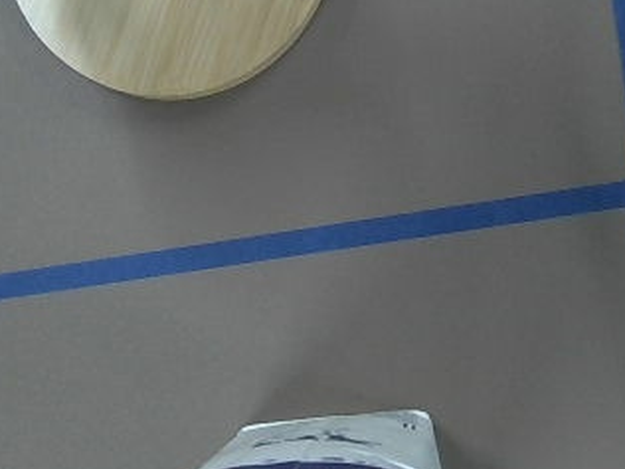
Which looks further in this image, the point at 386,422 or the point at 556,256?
the point at 556,256

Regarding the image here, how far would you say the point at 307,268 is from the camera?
358 millimetres

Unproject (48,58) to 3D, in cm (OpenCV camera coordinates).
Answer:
(-10.4, -6.9, 37.7)

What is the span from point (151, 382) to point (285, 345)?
0.06 meters

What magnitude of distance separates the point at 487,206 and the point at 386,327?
6.0 cm

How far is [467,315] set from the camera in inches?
13.74

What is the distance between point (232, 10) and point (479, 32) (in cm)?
9.4

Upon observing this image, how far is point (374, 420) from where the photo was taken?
1.066 feet

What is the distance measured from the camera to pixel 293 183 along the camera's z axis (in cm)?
36.1

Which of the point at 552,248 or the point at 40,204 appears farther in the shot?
the point at 40,204

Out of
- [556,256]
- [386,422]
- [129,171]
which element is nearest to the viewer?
[386,422]

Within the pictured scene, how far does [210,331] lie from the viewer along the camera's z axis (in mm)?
361

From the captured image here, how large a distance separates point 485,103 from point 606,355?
10.6 cm

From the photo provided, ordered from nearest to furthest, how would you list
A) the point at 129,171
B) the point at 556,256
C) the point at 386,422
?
the point at 386,422 → the point at 556,256 → the point at 129,171

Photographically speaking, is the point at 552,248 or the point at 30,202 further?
the point at 30,202

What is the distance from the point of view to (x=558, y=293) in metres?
0.34

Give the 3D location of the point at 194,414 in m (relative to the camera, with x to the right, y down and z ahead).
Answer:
(-0.046, 0.071, 0.360)

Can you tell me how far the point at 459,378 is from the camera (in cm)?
34.8

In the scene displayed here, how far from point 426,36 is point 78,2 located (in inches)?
5.25

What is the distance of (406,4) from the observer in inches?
14.19

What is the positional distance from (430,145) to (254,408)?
123 millimetres

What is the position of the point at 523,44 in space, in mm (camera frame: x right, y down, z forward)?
(81, -72, 354)

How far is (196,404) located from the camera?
360mm
